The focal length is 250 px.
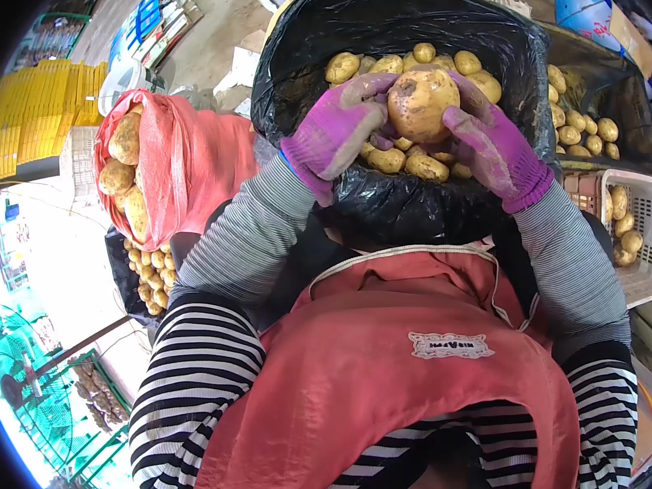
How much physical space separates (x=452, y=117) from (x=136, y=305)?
1.382 meters

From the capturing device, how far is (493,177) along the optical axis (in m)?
0.190

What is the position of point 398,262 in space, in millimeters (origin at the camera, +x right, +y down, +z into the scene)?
(103, 26, 350)

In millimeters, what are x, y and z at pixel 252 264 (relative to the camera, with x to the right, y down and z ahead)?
(-75, 20, 248)

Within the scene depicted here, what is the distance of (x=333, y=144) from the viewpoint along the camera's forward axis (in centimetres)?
19.5

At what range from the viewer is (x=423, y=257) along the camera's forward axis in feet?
1.146

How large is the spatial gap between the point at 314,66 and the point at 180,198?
42.0cm

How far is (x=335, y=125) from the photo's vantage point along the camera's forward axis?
18.9cm

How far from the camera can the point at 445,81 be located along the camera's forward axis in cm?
16.1

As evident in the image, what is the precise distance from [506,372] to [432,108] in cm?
20.4

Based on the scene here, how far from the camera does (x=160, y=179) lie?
0.327m

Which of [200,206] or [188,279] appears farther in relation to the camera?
[200,206]

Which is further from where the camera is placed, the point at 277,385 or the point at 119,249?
the point at 119,249

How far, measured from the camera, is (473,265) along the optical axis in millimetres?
302

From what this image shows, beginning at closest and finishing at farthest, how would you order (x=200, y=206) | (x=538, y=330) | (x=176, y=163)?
(x=538, y=330), (x=176, y=163), (x=200, y=206)

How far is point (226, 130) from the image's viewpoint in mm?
528

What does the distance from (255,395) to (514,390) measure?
0.517ft

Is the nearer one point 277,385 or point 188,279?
point 277,385

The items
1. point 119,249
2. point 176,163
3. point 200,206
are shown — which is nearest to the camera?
point 176,163

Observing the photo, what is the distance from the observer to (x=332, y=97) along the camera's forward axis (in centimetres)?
19.9

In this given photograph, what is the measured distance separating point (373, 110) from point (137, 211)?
1.385ft

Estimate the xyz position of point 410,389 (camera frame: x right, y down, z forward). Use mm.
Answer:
(47, 84, 122)

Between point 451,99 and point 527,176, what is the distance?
0.325 feet
